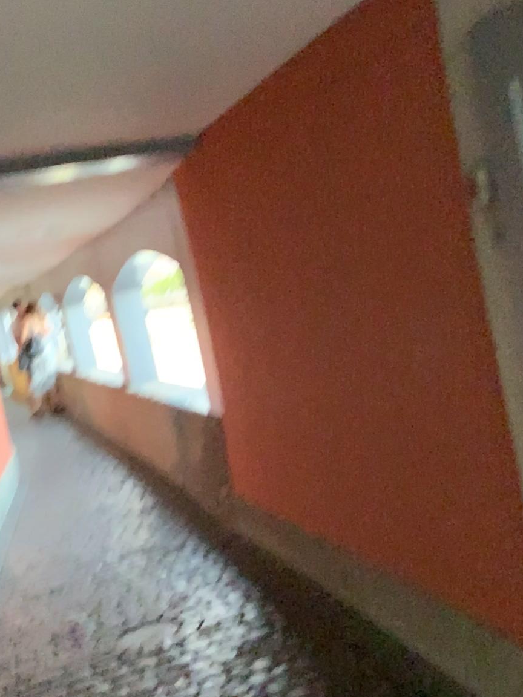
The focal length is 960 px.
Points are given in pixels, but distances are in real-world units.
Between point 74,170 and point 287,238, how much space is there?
127 centimetres

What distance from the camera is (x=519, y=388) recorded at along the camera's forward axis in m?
2.34

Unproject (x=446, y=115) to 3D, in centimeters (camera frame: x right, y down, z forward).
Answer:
(47, -59, 240)

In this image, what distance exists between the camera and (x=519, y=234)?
2.20m

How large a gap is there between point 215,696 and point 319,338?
130 centimetres

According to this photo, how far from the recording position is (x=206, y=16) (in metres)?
2.52

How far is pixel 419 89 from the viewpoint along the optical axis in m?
2.54

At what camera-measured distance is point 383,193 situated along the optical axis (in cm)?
285

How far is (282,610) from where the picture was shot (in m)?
3.94

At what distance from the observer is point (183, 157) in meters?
4.69

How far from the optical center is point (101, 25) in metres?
2.41

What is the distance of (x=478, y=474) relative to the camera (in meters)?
2.68

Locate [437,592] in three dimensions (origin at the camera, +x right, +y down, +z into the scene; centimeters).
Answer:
(57, 79, 309)

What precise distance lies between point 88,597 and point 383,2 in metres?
3.13

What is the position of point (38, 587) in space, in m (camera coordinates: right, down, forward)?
(-1.11, 1.19, 4.86)

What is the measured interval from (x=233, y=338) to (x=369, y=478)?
57.1 inches
